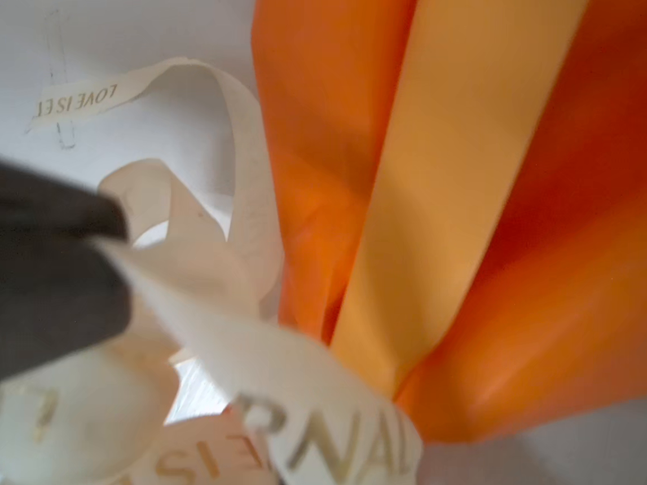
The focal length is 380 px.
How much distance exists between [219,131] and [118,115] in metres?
0.067

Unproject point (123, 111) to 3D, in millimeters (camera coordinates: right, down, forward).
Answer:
(-106, -65, 193)

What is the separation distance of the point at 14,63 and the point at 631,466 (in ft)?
1.158

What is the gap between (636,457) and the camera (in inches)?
4.53

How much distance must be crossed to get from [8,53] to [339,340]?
11.30 inches

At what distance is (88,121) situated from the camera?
0.659ft

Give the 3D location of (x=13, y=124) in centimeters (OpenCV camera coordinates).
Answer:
(-19.7, -7.0, 22.2)

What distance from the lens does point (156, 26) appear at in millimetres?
195

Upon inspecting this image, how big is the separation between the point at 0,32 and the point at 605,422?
37.3 cm

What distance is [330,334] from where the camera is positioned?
0.364 feet

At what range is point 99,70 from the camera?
0.669ft

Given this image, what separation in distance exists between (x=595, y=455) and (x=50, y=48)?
0.317m

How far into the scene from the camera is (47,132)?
8.30 inches

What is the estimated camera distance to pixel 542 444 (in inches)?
4.77

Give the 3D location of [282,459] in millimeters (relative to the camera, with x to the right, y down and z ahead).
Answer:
(-7, 33, 60)

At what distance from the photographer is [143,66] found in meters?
0.194

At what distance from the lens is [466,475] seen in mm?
125
